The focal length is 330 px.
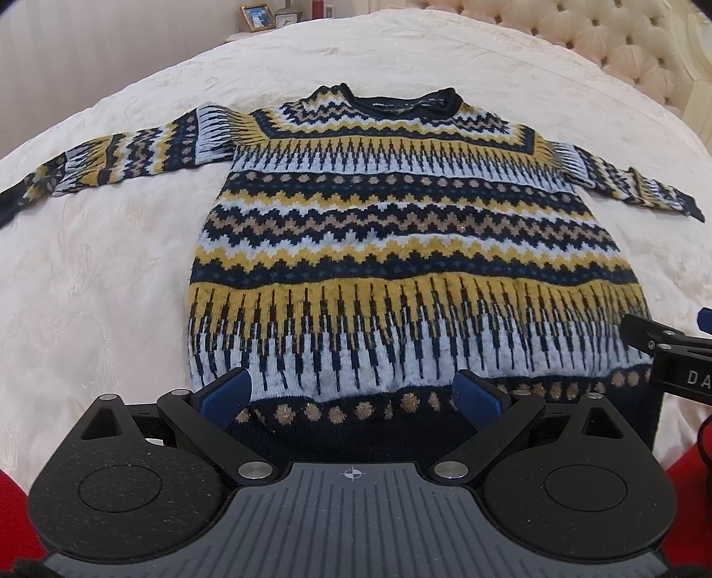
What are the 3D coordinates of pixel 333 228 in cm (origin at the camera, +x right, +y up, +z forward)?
(-1.6, 5.5, 25.9)

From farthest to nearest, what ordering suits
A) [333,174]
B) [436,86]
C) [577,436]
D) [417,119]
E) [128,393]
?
1. [436,86]
2. [417,119]
3. [333,174]
4. [128,393]
5. [577,436]

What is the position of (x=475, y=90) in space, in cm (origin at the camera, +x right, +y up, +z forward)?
(21.5, 36.3, 46.8)

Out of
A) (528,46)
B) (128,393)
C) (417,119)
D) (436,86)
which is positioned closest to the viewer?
(128,393)

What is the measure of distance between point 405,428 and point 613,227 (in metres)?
0.34

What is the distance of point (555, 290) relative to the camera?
0.744ft

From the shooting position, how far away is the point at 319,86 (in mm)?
438

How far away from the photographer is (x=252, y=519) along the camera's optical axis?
4.7cm

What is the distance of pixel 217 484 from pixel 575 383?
0.735 feet

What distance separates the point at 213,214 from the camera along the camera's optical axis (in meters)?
0.26

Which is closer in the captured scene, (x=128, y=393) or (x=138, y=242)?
(x=128, y=393)

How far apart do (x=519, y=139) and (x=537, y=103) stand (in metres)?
0.22

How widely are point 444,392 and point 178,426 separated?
0.508ft

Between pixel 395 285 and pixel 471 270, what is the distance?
0.197 feet

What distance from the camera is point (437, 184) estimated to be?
301mm

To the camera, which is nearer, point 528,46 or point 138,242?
point 138,242

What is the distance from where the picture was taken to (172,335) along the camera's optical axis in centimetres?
20.9

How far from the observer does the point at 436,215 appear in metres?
0.27

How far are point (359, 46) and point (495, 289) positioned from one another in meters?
0.67

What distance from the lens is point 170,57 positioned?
0.98 m

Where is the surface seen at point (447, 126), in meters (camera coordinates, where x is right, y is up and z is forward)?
(0.122, 0.222, 0.377)

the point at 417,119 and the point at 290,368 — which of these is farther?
the point at 417,119

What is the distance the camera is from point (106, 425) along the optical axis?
0.07 metres
